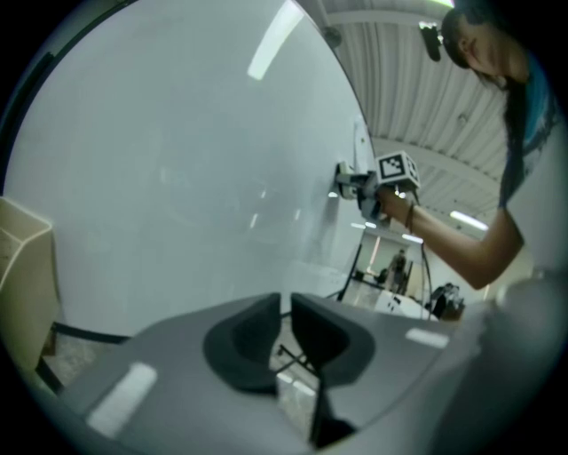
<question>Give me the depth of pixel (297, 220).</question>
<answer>roughly 0.301 m</answer>
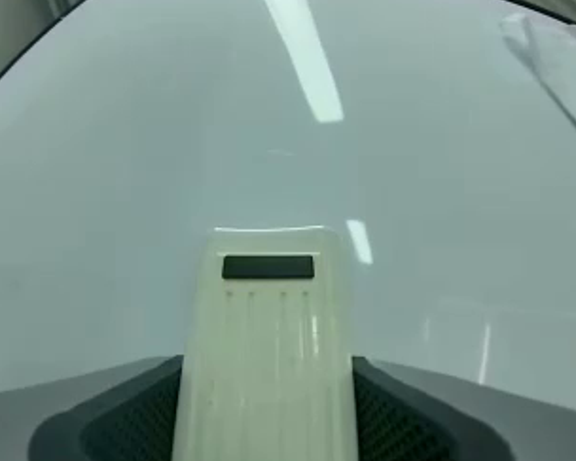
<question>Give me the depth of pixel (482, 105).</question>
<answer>roughly 0.178 m</answer>
